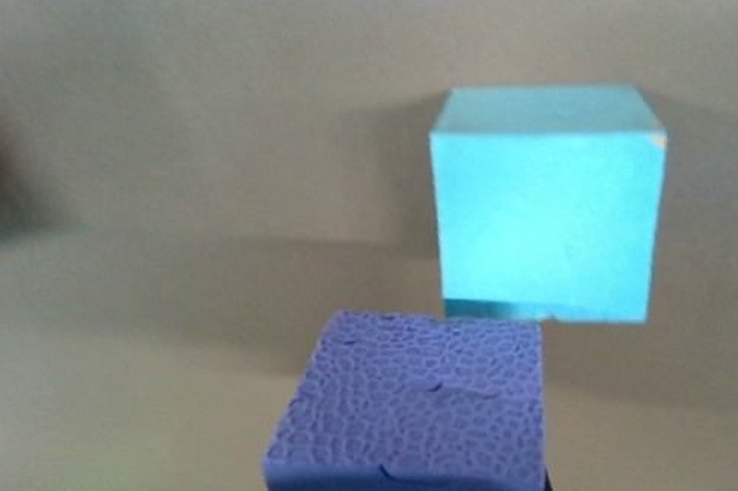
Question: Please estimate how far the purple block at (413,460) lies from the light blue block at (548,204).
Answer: 7.8 centimetres

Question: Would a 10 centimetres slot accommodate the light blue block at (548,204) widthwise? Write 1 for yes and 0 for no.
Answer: 1

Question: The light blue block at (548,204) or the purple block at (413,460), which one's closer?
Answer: the purple block

